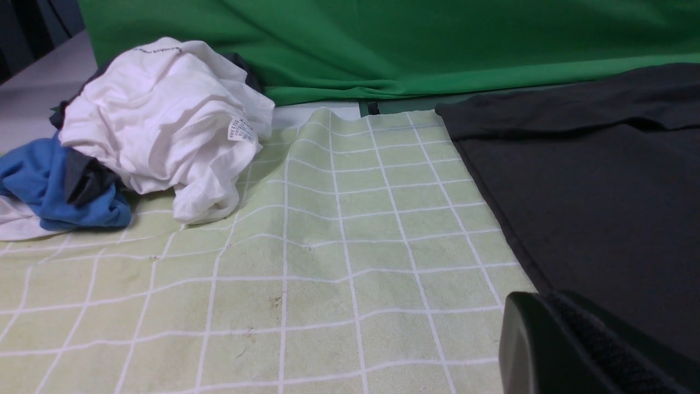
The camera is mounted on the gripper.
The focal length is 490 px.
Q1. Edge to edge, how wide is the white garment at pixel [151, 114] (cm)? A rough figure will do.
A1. ~17 cm

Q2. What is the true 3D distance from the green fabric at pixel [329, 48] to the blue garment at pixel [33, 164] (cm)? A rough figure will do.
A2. ~34 cm

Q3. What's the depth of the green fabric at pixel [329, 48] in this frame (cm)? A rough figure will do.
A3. ~61 cm

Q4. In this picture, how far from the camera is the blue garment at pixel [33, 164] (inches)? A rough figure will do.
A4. ~17 in

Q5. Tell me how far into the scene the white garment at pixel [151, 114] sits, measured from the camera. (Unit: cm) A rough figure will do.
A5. ~44 cm

